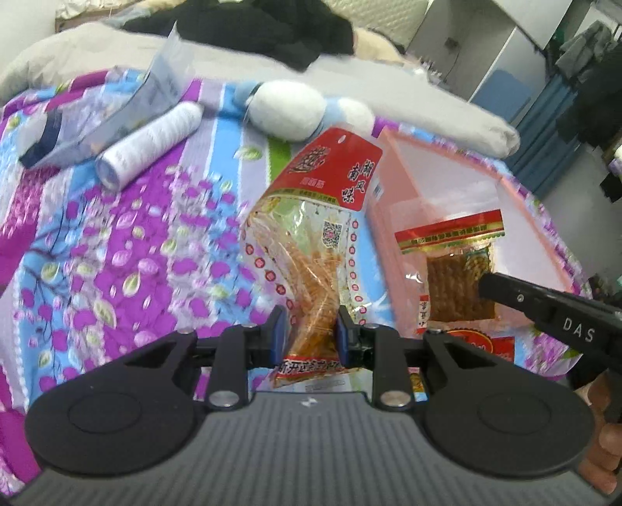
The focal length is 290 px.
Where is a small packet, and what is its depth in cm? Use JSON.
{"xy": [296, 229], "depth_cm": 15.3}
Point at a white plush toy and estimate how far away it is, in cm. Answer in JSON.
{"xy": [290, 111], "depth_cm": 43.9}
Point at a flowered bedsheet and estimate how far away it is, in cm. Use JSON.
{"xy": [111, 273], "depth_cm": 25.8}
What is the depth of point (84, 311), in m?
0.211
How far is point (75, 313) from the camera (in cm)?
20.6
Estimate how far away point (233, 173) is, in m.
0.422
